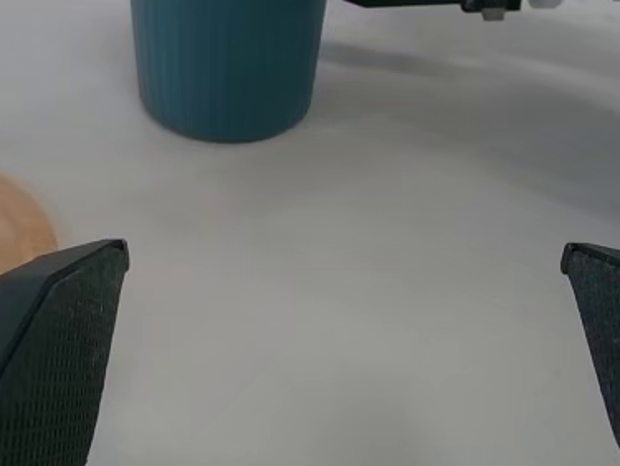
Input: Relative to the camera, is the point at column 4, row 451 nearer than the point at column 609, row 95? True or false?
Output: True
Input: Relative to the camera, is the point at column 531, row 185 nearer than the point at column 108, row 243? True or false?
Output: False
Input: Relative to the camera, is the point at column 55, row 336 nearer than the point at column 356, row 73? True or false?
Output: True
